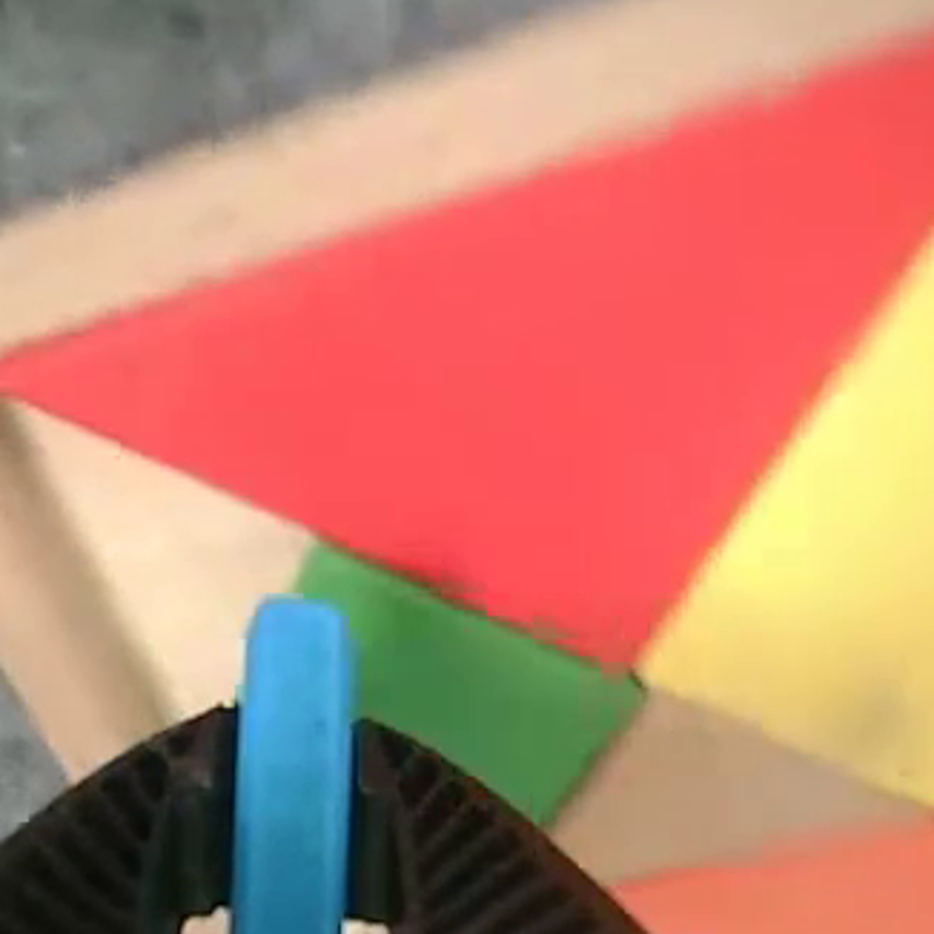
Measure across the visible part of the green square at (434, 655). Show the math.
Real size ~ 3.9 cm
Edge pixels: (301, 571), (594, 756)
Size in pixels = sqrt((594 - 301)**2 + (756 - 571)**2) = 347 px
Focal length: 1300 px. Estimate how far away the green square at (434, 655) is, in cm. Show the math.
Distance from the camera = focal length * real size / size in pixels = 1300 * 3.9 / 347 = 14.6 cm
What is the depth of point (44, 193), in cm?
12.3
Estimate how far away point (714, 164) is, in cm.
11.5
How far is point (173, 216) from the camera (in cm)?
11.7
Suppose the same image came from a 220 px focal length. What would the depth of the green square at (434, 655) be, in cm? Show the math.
Distance from the camera = focal length * real size / size in pixels = 220 * 3.9 / 347 = 2.5 cm
